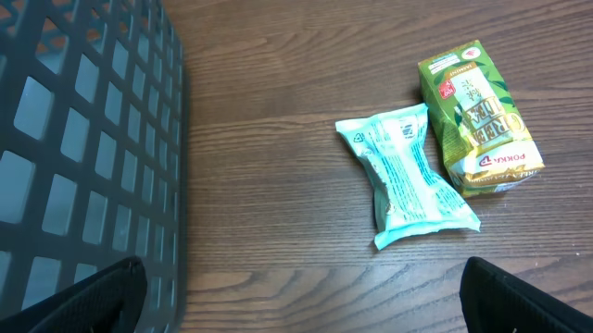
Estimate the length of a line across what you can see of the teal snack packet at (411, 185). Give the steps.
Actual span ≈ 11.4 cm
Opposite edges: (386, 112), (427, 232)
Span in the image = √((427 - 386)² + (232 - 112)²) = 127 px
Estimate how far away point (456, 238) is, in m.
0.255
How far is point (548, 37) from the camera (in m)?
0.319
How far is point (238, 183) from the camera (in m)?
0.307
